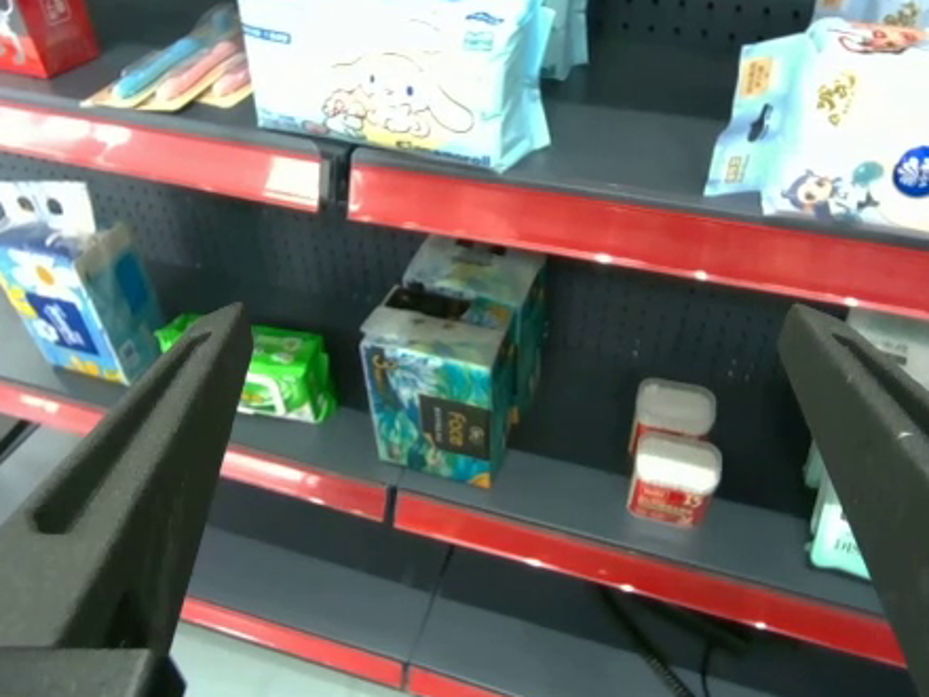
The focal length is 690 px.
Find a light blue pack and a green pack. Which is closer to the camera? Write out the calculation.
Light blue pack: pixel (395, 55), depth ≈ 44.5 cm
Green pack: pixel (288, 387), depth ≈ 76.5 cm
Compare the depths: 44.5 < 76.5
Closer to the camera: light blue pack
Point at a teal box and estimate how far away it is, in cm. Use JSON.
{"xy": [433, 358], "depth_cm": 64.4}
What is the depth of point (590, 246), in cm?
46.7
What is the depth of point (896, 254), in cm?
42.2
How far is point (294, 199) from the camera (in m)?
0.511
